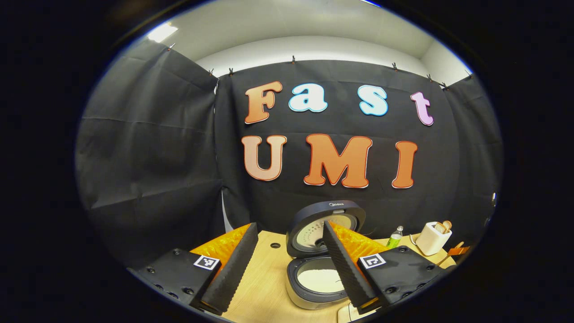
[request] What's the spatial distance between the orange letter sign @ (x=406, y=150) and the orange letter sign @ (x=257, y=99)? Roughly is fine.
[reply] 102cm
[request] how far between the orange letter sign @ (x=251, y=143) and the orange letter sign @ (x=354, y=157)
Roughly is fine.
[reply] 64cm
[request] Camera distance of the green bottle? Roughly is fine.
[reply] 43cm
